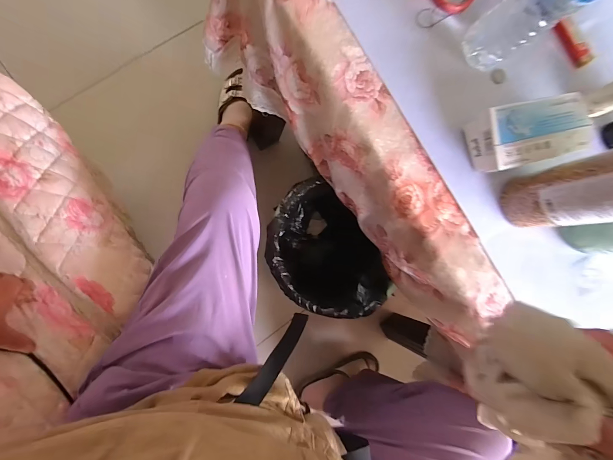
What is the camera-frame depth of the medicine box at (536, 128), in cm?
36.1
